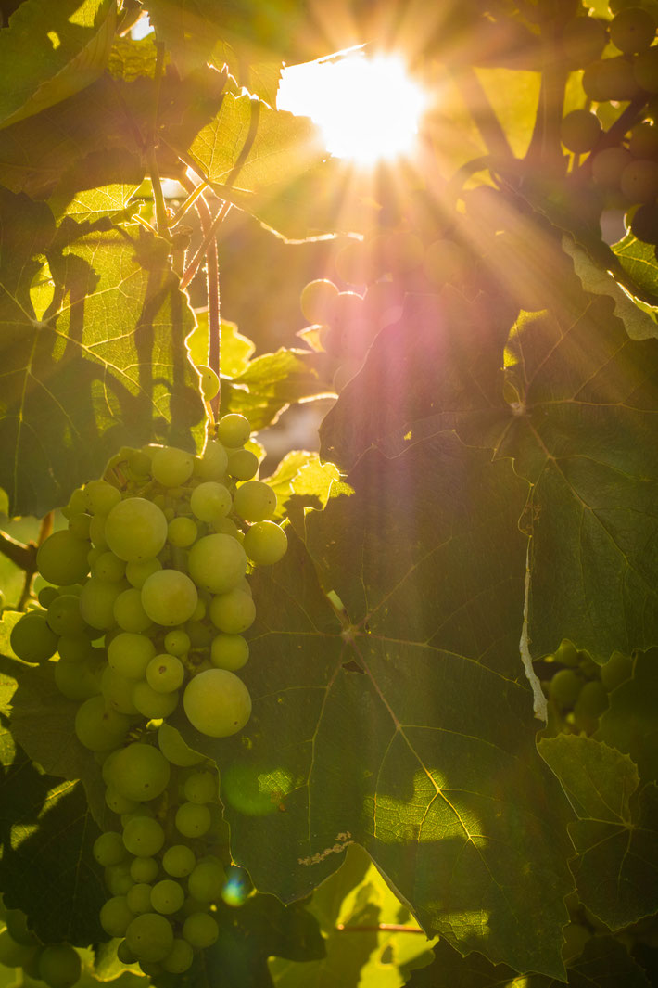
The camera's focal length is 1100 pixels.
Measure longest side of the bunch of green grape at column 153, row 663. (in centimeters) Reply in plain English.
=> I'd put the bunch of green grape at column 153, row 663 at 13.7 centimetres.
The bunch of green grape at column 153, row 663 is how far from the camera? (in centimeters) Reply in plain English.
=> 27.4 centimetres from the camera.
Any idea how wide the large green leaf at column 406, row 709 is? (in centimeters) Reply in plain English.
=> Something like 13.0 centimetres.
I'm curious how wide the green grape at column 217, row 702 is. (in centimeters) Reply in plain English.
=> Maybe 1.7 centimetres.
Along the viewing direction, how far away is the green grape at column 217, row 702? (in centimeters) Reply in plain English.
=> Approximately 26.9 centimetres.
